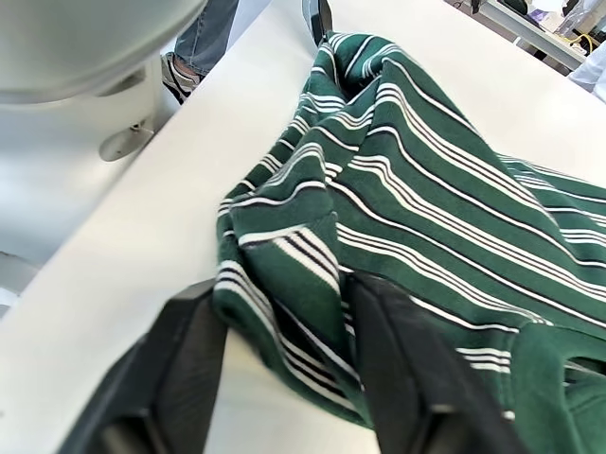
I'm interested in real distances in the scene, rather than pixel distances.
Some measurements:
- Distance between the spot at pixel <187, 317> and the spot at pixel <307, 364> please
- roughly 41 millimetres
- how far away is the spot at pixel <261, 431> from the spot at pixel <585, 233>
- roughly 225 millimetres
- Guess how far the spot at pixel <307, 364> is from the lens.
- roughly 89 millimetres
